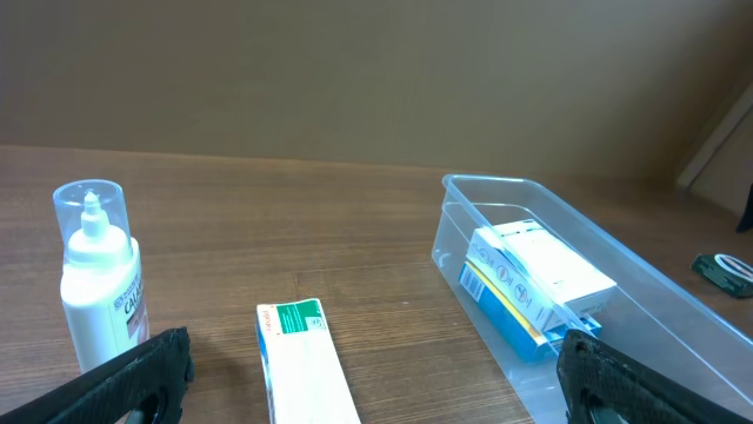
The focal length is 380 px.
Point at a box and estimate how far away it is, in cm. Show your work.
Location: (513, 249)
Edge pixels: (477, 229), (587, 314)
Size in pixels = √((587 - 477)² + (314 - 229)²) = 139 px
Physical size ≈ 11.9 cm
Depth = focal length × physical size / size in pixels = 380 × 11.9 / 139 = 32.5 cm
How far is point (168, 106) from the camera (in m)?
0.516
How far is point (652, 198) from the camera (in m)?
0.779
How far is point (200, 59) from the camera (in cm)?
49.6
